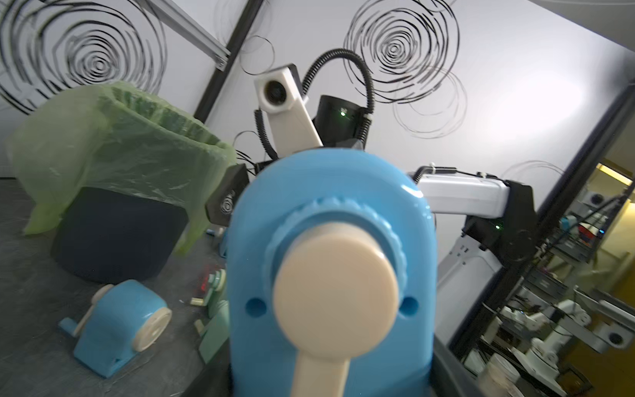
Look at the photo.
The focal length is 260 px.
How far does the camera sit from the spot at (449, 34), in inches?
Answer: 27.2 in.
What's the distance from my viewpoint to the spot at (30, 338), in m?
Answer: 0.306 m.
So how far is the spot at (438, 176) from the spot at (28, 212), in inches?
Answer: 26.3 in.
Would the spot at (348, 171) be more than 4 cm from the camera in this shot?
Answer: Yes.
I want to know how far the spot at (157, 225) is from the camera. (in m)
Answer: 0.401 m.
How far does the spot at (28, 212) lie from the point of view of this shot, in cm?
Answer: 45.4 cm.
